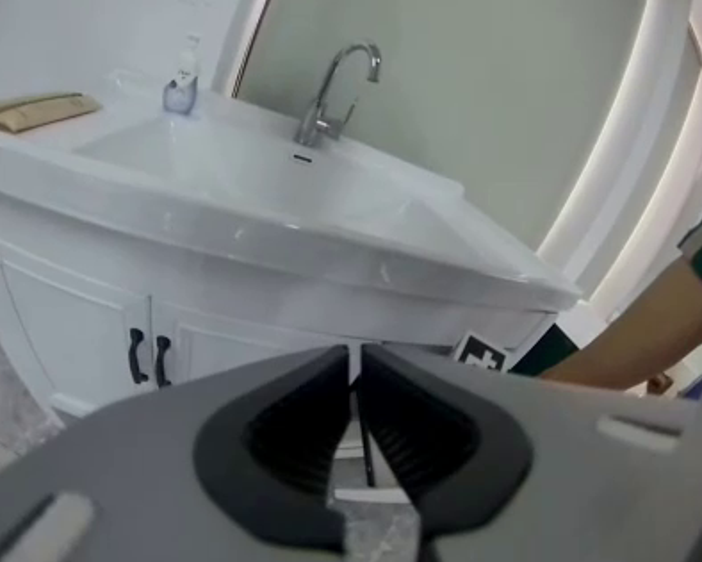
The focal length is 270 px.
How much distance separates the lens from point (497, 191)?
1.006m

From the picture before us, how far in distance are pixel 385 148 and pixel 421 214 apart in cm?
35.5

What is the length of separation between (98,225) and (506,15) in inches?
47.45

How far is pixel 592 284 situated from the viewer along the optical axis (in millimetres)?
1663

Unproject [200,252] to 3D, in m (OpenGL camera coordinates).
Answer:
(-0.140, 0.022, -0.231)

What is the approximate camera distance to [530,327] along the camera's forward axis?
1.459 feet

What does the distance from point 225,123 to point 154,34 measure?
312 mm

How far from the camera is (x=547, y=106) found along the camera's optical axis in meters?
0.795

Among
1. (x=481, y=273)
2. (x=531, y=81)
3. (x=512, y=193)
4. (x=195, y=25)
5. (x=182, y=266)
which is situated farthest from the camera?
(x=512, y=193)

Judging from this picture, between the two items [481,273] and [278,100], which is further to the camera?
[278,100]

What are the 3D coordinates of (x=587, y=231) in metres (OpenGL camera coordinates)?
(1.183, 0.188, -1.080)

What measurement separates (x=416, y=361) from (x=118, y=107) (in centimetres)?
58.4

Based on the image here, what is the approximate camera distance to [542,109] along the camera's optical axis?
2.631 ft

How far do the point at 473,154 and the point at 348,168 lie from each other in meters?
0.587

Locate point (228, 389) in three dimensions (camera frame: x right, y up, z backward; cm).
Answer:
(-3.4, -3.2, -7.2)

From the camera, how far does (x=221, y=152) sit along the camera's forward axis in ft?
1.579

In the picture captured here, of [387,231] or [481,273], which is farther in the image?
[387,231]

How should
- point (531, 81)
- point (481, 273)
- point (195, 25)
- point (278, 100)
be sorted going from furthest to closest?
point (531, 81)
point (278, 100)
point (195, 25)
point (481, 273)

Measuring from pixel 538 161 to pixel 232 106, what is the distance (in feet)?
3.952

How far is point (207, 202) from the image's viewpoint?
7.33 inches

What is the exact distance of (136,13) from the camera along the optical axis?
1.049ft

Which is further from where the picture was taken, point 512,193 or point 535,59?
point 512,193

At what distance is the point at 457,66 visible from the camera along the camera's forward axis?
2.178ft
